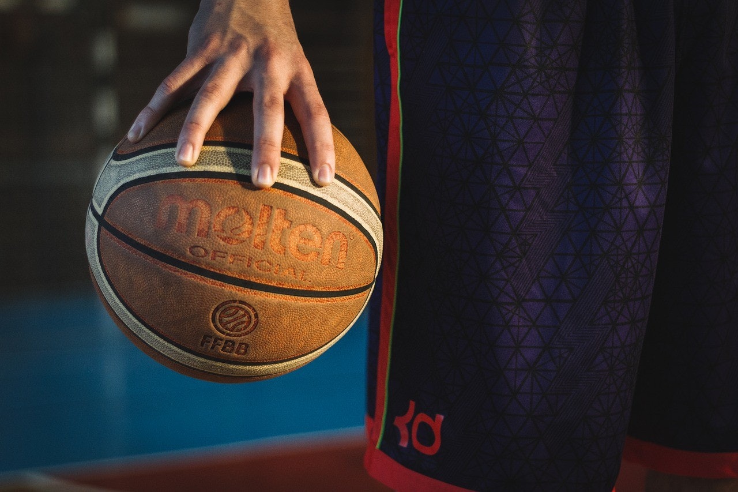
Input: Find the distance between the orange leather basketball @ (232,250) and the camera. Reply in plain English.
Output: About 90.2 centimeters.
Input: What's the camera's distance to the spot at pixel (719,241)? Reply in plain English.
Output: The depth is 103.2 centimeters.
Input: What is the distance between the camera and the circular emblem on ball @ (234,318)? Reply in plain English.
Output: Close to 91.8 centimeters.
